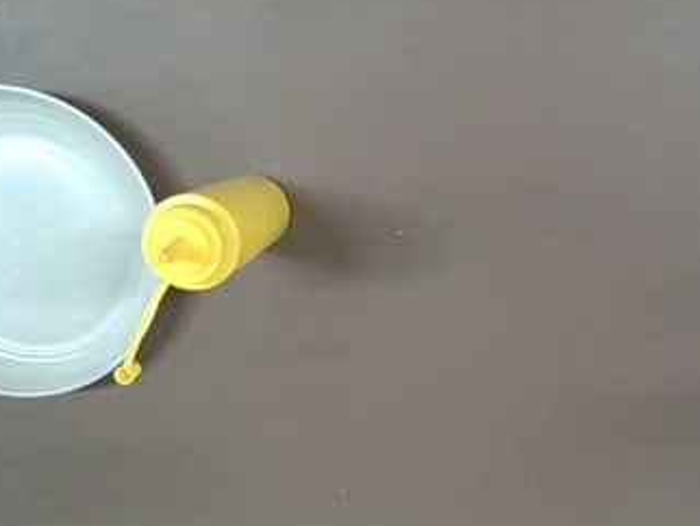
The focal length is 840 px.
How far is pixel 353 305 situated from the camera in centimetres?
55.5

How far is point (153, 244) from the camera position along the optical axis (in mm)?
407

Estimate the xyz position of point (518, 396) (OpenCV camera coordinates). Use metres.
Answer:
(0.113, 0.090, 0.551)

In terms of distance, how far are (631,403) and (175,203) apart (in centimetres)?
32.2

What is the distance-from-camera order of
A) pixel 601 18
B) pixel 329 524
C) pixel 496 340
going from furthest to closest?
pixel 329 524 > pixel 496 340 > pixel 601 18

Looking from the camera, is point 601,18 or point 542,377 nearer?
point 601,18

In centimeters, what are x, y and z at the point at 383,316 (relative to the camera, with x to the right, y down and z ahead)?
(2.3, 3.5, 55.3)

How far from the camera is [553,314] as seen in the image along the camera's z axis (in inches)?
21.14

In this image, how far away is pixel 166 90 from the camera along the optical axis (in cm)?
54.7

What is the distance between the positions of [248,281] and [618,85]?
0.266 m

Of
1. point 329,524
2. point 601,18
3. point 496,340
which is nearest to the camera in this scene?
point 601,18

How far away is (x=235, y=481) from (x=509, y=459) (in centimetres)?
19.0

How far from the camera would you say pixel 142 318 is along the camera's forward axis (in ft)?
1.799

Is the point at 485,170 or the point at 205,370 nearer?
the point at 485,170

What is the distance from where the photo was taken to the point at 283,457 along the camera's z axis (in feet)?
1.913

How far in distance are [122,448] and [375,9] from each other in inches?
13.37

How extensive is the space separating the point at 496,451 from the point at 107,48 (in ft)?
1.178

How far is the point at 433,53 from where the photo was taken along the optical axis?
0.518 meters

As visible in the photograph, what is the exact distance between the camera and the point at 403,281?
1.794 feet

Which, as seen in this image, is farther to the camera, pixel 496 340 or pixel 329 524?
pixel 329 524

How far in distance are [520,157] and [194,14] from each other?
0.715 feet

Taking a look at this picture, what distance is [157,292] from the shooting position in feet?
1.699

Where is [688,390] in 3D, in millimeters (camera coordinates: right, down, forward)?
(225, 85, 534)
